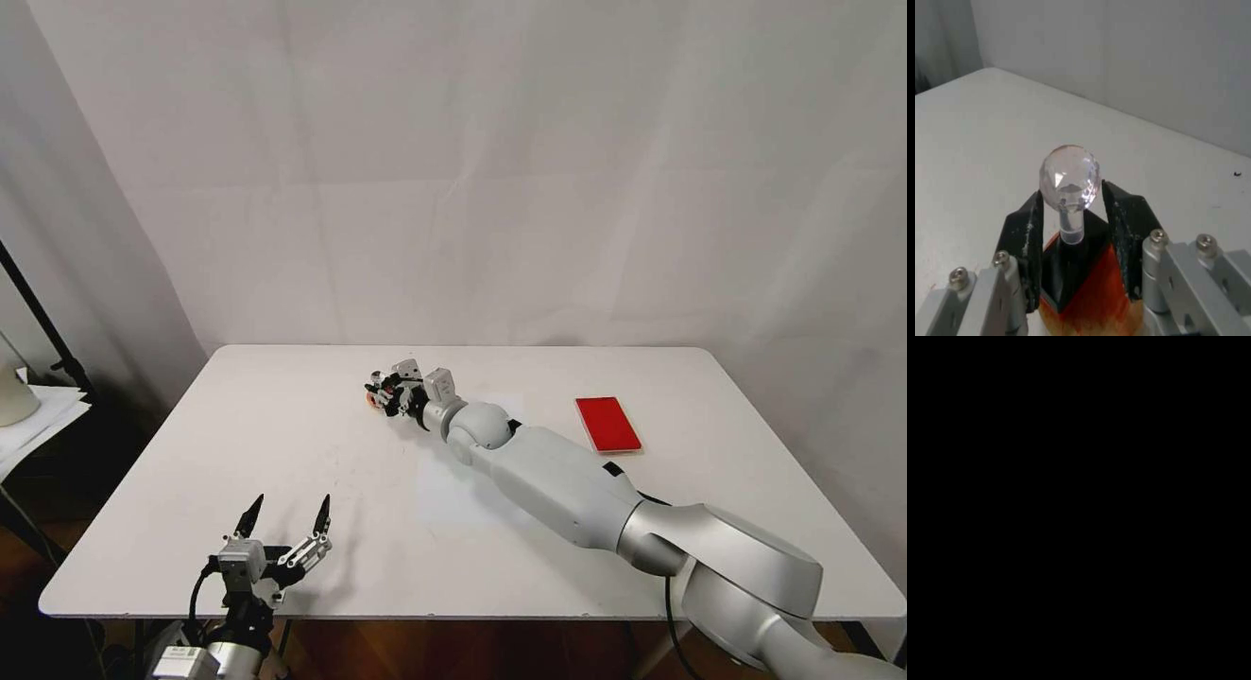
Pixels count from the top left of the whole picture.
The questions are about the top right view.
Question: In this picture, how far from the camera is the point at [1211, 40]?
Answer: approximately 24.5 cm

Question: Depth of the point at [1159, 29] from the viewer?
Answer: approximately 27.1 cm

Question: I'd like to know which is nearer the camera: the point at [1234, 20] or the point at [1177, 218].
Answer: the point at [1177, 218]

